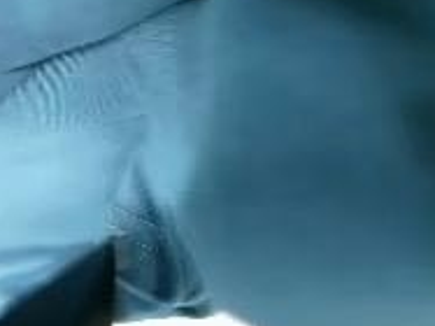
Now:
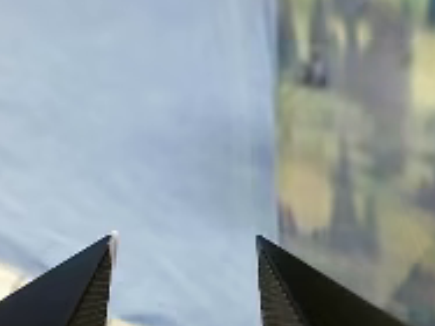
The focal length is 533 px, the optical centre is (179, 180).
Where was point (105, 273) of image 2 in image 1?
on the gripper
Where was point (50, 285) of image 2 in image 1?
on the gripper
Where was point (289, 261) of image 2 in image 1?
on the gripper
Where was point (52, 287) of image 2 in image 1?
on the gripper
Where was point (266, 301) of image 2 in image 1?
on the gripper
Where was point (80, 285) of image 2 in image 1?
on the gripper
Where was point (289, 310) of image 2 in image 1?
on the gripper
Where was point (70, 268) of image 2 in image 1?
on the gripper
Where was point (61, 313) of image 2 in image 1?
on the gripper
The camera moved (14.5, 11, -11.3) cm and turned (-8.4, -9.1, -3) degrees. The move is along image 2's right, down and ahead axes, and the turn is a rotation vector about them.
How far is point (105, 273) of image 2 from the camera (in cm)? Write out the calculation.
In image 1: it moves with the camera, so can't triangulate
Depth by eye ≈ 18.3 cm
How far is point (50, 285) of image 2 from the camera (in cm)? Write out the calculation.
In image 1: it moves with the camera, so can't triangulate
Depth by eye ≈ 15.1 cm
